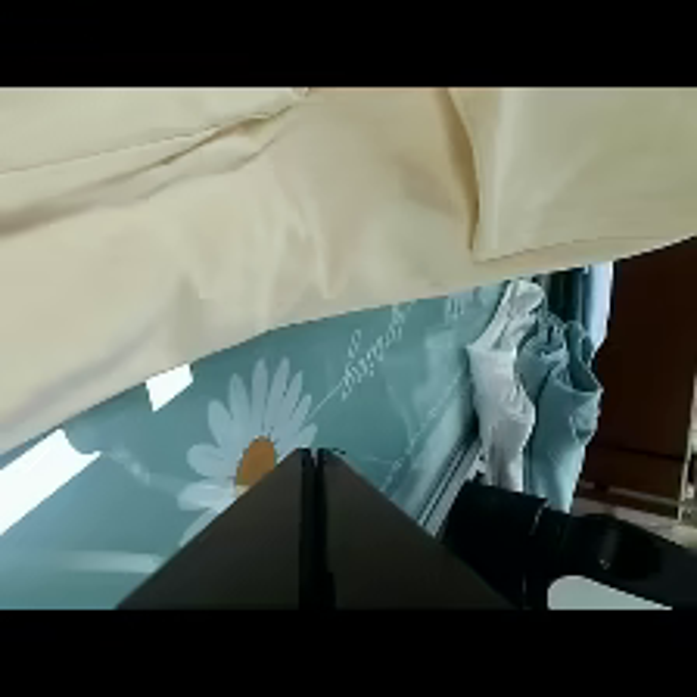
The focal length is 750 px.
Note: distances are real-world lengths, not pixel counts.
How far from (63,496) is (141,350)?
60mm

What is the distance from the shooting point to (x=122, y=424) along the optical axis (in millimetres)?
290

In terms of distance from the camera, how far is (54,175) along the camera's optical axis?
9.71 inches

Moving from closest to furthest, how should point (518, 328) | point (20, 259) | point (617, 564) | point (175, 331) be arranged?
point (20, 259) → point (175, 331) → point (617, 564) → point (518, 328)

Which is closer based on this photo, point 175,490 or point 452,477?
point 175,490

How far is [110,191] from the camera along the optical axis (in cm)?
27.0

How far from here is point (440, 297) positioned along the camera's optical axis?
1.911ft

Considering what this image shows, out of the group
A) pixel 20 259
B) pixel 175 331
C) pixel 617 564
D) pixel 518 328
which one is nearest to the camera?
pixel 20 259

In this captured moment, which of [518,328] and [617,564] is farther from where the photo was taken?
[518,328]

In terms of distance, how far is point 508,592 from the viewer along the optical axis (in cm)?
58.5

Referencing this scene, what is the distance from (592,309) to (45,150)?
28.07 inches

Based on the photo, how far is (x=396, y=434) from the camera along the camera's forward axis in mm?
537

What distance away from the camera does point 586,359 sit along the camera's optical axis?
29.27 inches

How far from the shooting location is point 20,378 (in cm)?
23.7

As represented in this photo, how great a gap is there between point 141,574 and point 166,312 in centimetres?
11.1

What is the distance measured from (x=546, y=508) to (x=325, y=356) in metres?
0.275

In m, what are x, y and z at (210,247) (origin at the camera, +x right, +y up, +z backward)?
(-0.047, 0.047, -0.309)

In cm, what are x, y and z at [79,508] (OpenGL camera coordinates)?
(-9.1, -5.5, -27.6)

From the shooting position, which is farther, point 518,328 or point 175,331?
point 518,328

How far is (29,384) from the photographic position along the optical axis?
0.241 m

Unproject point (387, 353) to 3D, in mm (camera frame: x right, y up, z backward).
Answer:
(42, 5, -506)

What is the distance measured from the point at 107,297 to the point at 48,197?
0.127 feet

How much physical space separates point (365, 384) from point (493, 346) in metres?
0.234
